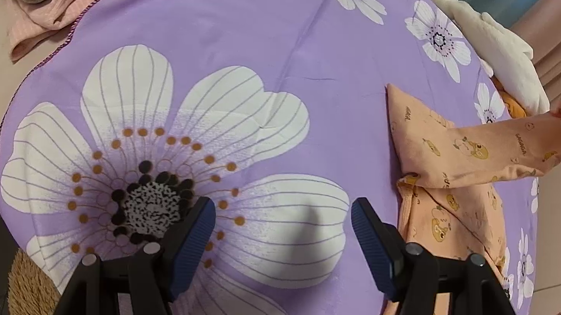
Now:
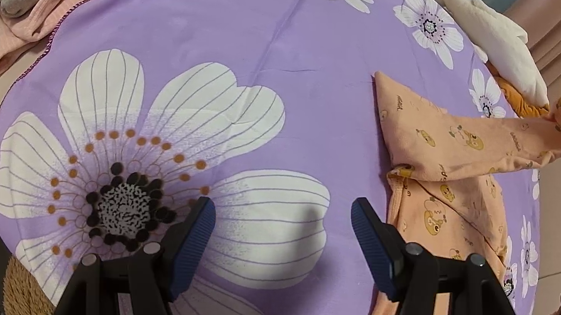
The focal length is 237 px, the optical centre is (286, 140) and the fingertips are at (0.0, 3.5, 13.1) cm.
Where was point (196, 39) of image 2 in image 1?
[222, 42]
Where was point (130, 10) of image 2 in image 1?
[155, 7]
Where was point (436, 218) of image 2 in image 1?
[442, 226]
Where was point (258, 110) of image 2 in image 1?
[285, 116]
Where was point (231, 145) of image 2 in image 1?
[260, 149]
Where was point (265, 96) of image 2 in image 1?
[291, 102]
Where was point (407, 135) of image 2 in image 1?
[414, 144]
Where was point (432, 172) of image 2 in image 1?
[435, 180]
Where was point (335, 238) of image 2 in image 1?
[353, 241]
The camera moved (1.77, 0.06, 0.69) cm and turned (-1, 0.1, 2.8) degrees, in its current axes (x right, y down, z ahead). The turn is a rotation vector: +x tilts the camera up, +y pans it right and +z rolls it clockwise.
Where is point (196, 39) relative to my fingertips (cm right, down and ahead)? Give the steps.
Match in image 1: (222, 42)
Lens distortion: too large to triangulate
Estimated depth ≈ 17.9 cm
Right of the camera ≈ -7.6 cm
Down from the camera ≈ -8.7 cm
From the fingertips = (right, down, depth) - fingertips = (-7.6, -8.7, 17.9) - (0.0, 3.5, 13.1) = (-7.6, -12.2, 4.8) cm
Between the fingers? no
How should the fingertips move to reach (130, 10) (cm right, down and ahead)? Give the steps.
Match in image 1: (155, 7)
Lens distortion: too large to triangulate
Estimated depth ≈ 16.0 cm
Right of the camera ≈ -14.5 cm
Down from the camera ≈ -12.1 cm
From the fingertips = (right, down, depth) - fingertips = (-14.5, -12.1, 16.0) - (0.0, 3.5, 13.1) = (-14.5, -15.6, 2.9) cm
Between the fingers? no
